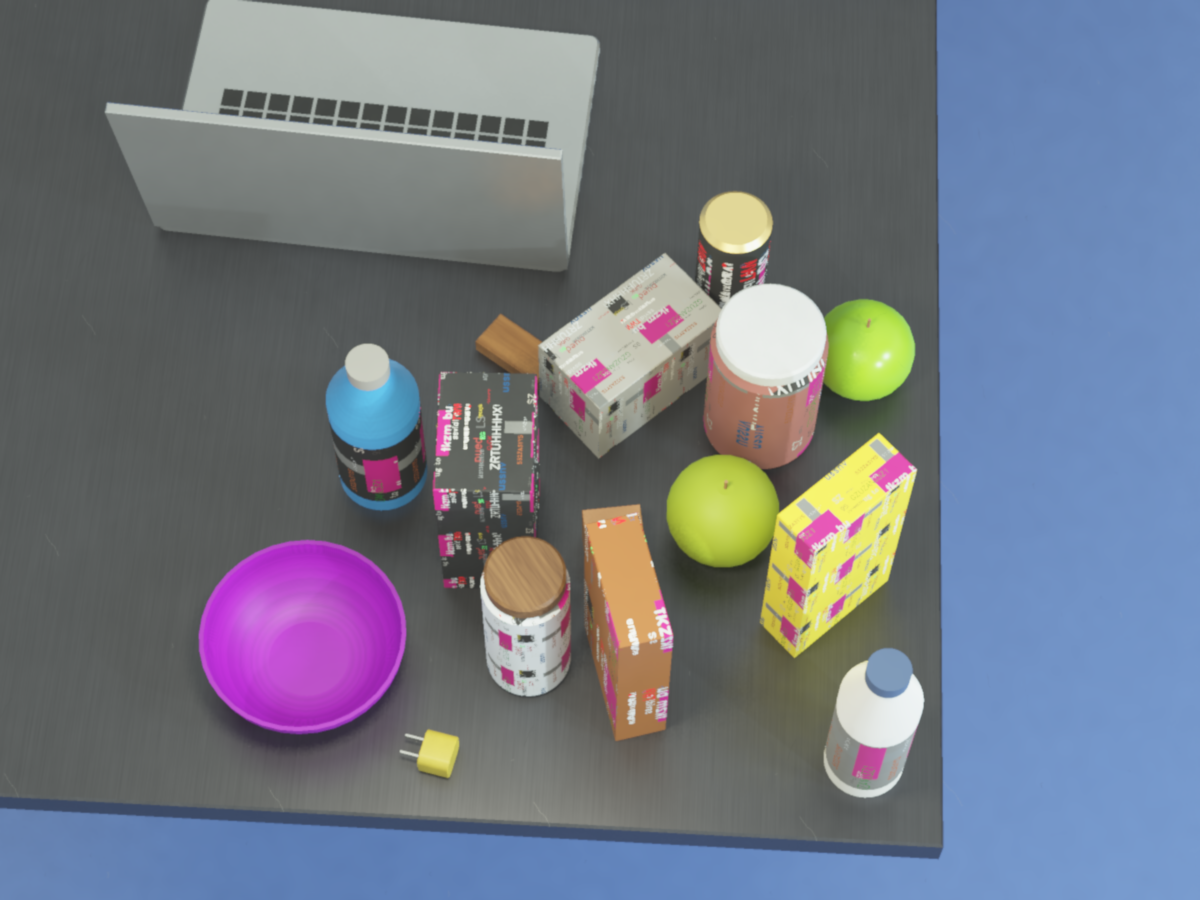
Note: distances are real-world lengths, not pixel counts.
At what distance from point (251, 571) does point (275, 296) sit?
0.832 feet

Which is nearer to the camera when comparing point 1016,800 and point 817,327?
point 817,327

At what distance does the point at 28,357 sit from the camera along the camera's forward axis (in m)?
1.947

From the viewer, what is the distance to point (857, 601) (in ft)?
6.066

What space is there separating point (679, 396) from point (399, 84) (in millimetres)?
357

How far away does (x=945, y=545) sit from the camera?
2.654 meters

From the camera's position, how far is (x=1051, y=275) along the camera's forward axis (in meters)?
2.805

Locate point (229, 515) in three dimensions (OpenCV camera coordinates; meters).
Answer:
(-0.275, 0.049, 1.887)

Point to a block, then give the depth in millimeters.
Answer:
[510, 347], 1936 millimeters

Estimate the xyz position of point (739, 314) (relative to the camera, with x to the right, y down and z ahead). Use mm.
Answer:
(99, -96, 1804)

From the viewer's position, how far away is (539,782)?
1794 mm

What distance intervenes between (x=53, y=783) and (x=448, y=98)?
63.3 cm

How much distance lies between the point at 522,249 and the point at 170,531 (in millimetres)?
342

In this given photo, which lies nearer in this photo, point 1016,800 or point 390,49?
point 390,49

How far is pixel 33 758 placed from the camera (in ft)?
5.904

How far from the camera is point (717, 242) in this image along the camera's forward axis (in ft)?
6.046

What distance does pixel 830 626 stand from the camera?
1846mm

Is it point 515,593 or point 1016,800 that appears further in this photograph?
point 1016,800
